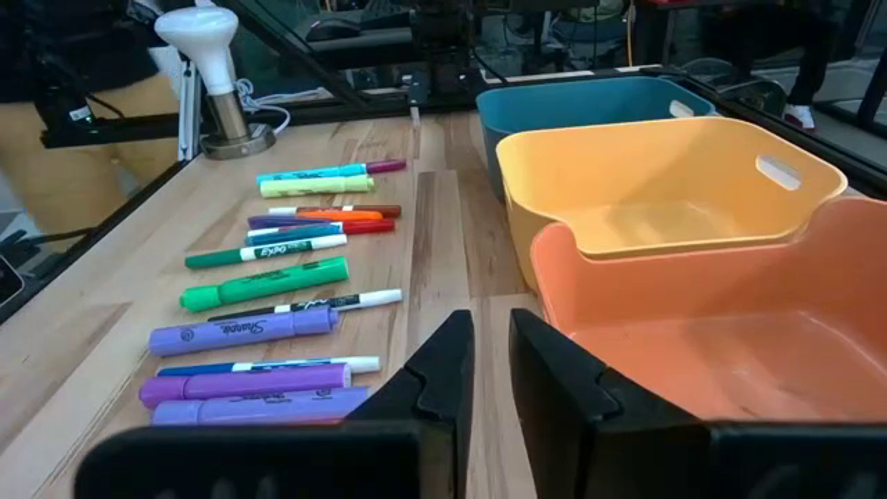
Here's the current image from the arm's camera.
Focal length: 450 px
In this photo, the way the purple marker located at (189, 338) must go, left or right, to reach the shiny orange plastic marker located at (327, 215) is right.
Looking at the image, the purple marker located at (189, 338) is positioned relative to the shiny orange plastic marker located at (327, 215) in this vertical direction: down.
